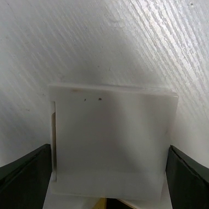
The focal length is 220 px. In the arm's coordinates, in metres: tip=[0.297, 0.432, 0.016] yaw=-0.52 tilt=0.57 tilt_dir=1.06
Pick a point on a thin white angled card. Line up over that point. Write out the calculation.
Thin white angled card: at (113, 136)
Spot straight below the gripper: (109, 149)
Offset right in the picture ≈ 0.003 m
Offset up in the picture ≈ 0.015 m
Picture right, in the arm's axes = (cos(yaw), sin(yaw)) = (cos(-0.52), sin(-0.52)) = (0.868, -0.497)
Picture up, in the arm's axes = (-sin(yaw), cos(yaw)) = (0.497, 0.868)
Move = offset right × picture right + offset up × picture up = 0.003 × (0.868, -0.497) + 0.015 × (0.497, 0.868) = (0.010, 0.012) m
New position = tip + move = (0.297, 0.432) + (0.010, 0.012) = (0.307, 0.444) m
Length of the move = √(0.010² + 0.012²) = 0.016 m
Lined up to begin with (within 0.02 m)? 0.016 < 0.02, so yes
